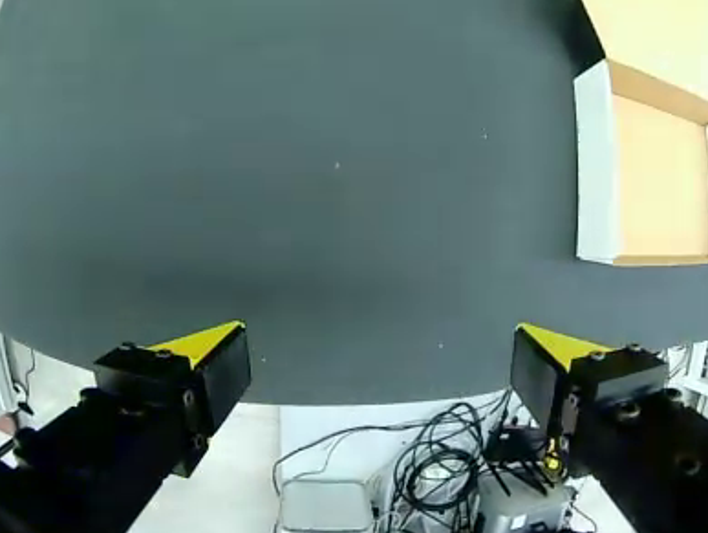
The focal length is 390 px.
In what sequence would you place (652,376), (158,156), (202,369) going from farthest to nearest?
1. (158,156)
2. (202,369)
3. (652,376)

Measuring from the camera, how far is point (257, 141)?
22.8 cm

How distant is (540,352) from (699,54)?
33.0 centimetres

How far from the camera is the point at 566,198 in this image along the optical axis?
0.248 m

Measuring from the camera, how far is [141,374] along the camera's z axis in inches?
2.83

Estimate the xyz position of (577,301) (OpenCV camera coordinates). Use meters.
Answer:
(0.167, 0.033, 0.259)

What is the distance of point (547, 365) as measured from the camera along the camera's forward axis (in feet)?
0.273

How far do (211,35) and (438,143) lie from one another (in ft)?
0.568

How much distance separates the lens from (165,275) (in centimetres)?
23.5

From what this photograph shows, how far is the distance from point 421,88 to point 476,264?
12.3cm

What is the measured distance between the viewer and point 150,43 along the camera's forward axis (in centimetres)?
21.2

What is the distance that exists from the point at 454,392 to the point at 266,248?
0.163m

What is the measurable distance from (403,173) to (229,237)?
11.7cm

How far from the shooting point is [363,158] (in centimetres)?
23.4

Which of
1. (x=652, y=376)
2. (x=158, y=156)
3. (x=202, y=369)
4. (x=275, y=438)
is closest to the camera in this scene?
(x=652, y=376)

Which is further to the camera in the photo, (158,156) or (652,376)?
(158,156)

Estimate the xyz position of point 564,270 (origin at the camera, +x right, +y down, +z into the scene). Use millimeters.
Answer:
(153, 8, 254)

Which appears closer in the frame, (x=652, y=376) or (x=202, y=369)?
(x=652, y=376)

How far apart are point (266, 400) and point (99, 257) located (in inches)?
5.91

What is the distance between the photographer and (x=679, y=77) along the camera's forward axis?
0.200 m

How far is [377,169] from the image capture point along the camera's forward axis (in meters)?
0.236

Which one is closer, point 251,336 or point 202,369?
point 202,369

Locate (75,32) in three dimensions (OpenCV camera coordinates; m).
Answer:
(-0.228, -0.167, 0.204)
